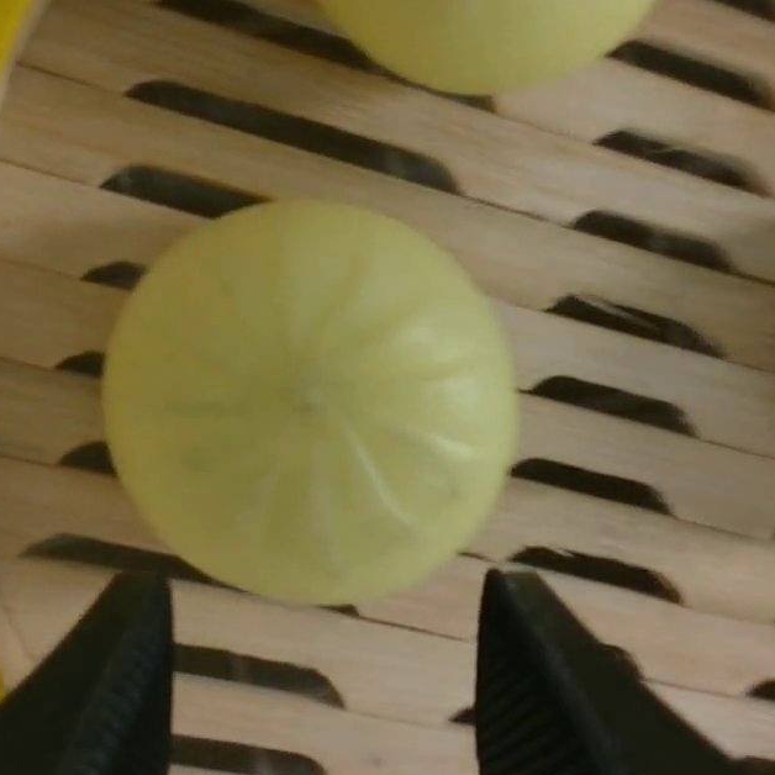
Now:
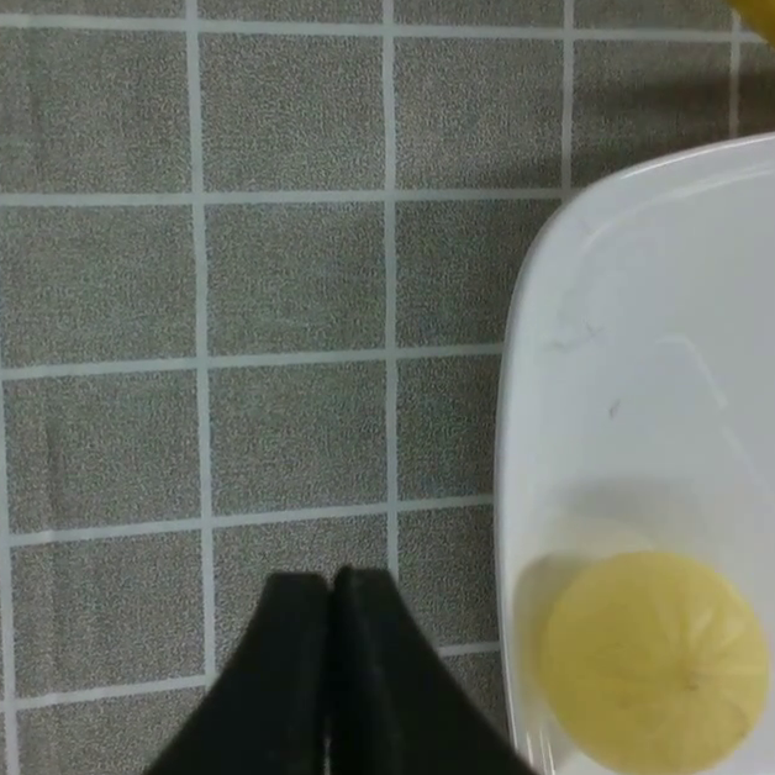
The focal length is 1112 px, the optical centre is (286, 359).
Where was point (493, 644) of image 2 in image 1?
out of view
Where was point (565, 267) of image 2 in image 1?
out of view
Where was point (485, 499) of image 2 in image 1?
out of view
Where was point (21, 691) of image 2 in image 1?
out of view
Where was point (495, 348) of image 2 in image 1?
out of view
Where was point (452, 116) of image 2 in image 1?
out of view
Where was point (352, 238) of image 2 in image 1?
out of view
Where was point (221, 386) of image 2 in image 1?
out of view
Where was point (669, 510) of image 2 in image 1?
out of view
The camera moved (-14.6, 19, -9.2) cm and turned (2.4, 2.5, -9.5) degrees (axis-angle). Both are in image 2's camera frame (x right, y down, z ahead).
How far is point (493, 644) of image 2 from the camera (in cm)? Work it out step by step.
Same point in image 1: out of view, so can't triangulate
Depth: about 29.5 cm
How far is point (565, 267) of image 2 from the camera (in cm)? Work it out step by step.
Same point in image 1: out of view, so can't triangulate
Depth: about 26.4 cm
